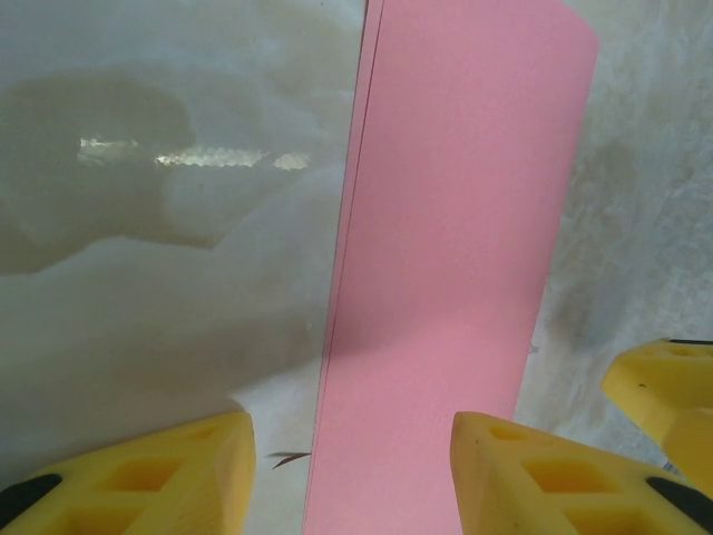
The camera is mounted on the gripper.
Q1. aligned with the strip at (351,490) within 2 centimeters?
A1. No

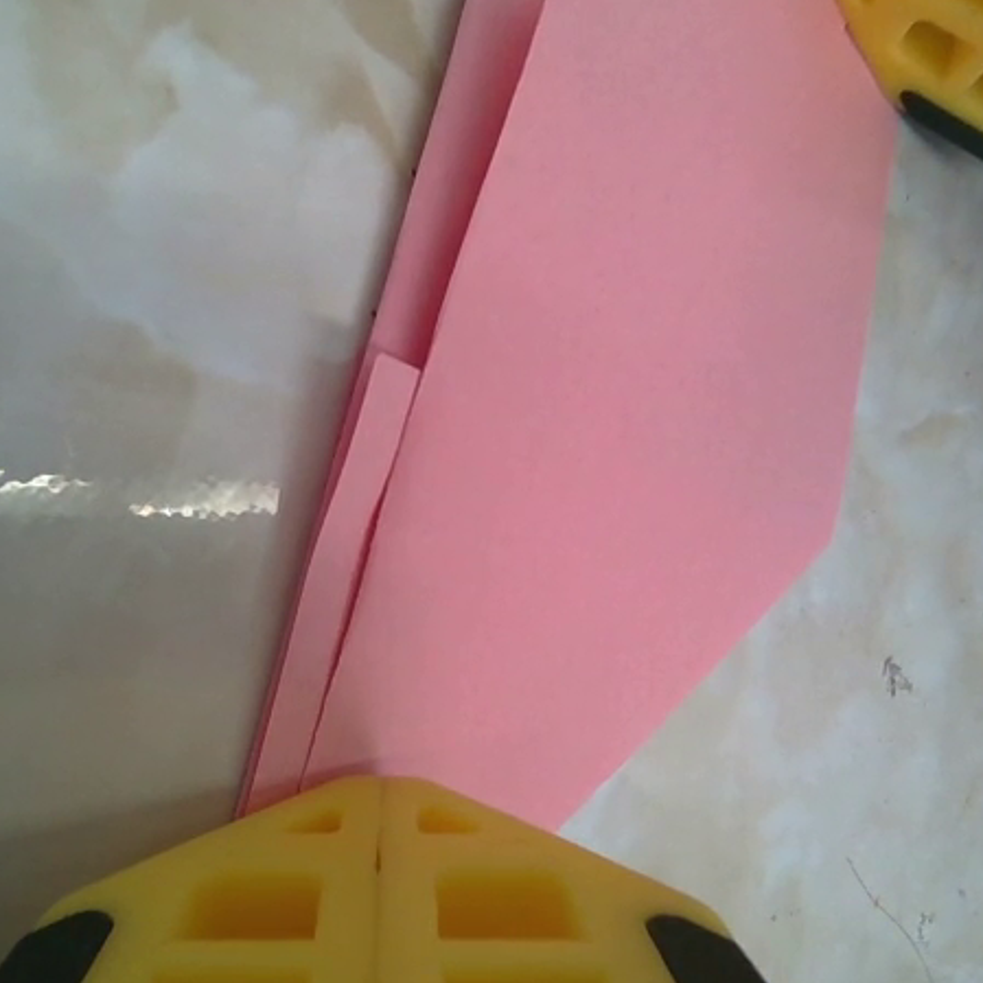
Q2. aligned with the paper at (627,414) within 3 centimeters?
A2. No

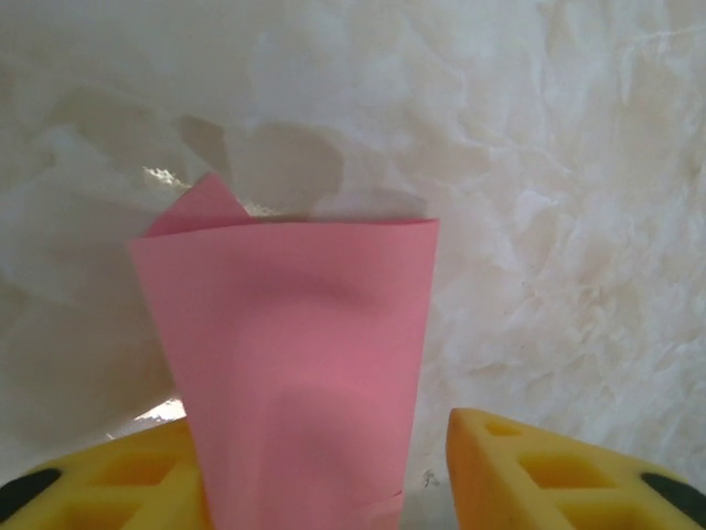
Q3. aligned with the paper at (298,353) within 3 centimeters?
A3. Yes

